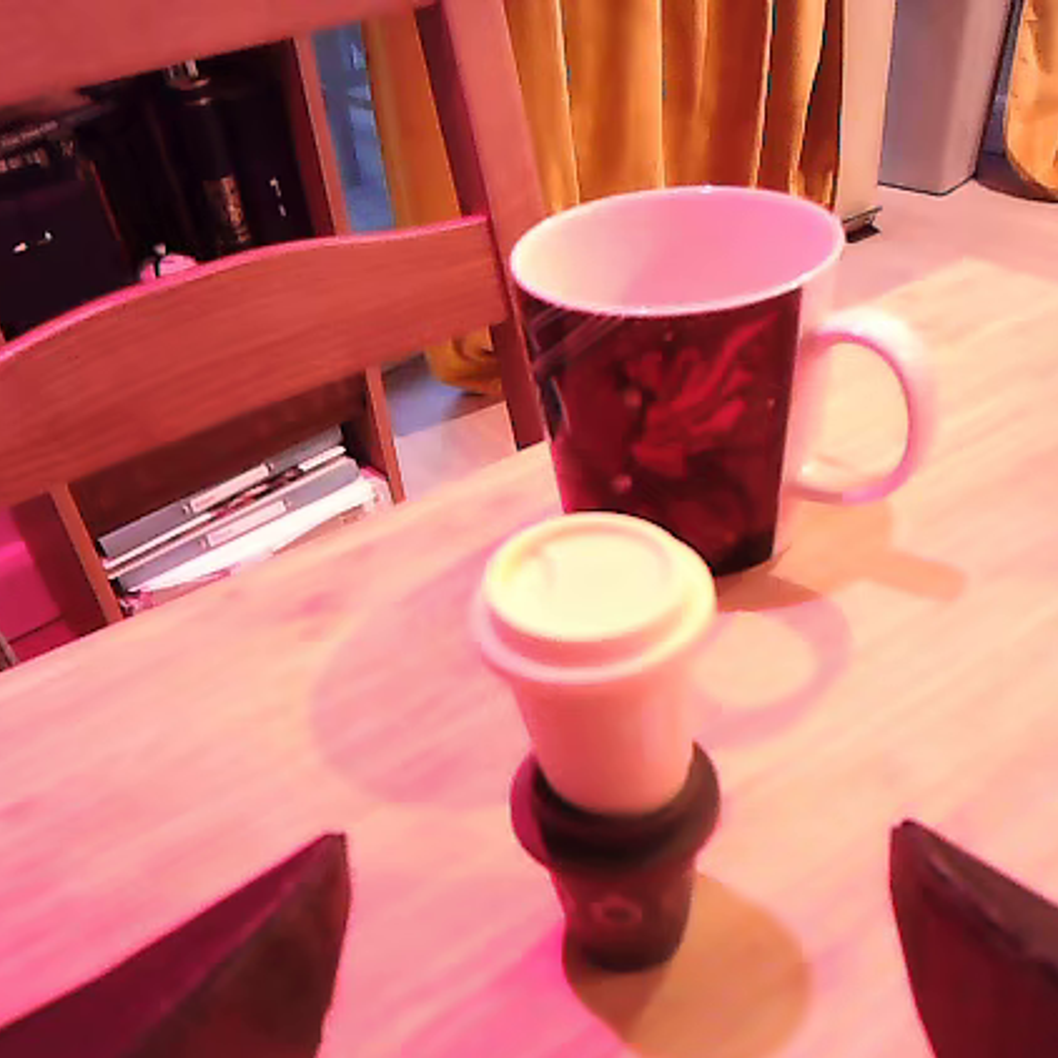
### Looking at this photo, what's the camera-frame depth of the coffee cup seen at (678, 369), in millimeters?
Looks like 259 millimeters.

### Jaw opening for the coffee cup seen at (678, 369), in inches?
It measures about 3.5 inches.

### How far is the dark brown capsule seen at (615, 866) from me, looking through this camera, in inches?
Close to 7.2 inches.

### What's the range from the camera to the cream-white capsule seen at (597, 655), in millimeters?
The cream-white capsule seen at (597, 655) sits about 158 millimeters away.

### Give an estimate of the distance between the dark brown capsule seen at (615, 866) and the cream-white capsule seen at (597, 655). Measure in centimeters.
Approximately 4.3 centimeters.

